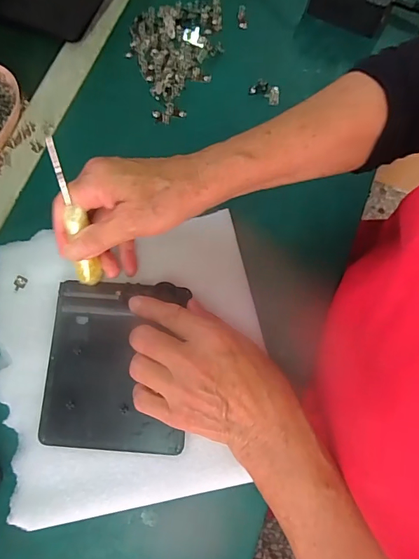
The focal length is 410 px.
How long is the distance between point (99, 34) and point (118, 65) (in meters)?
0.046

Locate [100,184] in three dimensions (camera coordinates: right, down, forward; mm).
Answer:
(-77, -62, 281)

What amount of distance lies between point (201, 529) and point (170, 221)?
22.7cm

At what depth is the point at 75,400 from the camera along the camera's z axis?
29.7cm

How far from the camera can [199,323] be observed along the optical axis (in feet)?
0.938

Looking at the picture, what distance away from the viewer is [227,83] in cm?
44.4

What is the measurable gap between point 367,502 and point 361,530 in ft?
0.078

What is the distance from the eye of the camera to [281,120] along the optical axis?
306mm

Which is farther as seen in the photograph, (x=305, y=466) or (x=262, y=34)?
(x=262, y=34)

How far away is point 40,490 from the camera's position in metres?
0.274

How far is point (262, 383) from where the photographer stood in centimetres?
27.7

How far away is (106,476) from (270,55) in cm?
43.2

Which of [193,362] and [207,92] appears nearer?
[193,362]

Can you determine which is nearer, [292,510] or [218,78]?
[292,510]

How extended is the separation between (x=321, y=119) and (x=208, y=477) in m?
0.263

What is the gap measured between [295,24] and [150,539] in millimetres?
508

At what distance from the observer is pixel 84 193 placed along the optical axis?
286 millimetres

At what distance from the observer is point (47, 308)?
1.069 feet

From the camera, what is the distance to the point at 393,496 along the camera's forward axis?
0.744 feet

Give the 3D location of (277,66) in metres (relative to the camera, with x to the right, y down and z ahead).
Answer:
(0.062, -0.208, 0.452)

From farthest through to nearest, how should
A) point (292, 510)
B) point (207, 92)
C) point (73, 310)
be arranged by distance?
point (207, 92)
point (73, 310)
point (292, 510)

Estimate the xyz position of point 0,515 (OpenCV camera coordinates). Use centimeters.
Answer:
(-15.6, 17.6, 26.7)

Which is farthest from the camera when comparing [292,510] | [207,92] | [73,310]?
[207,92]
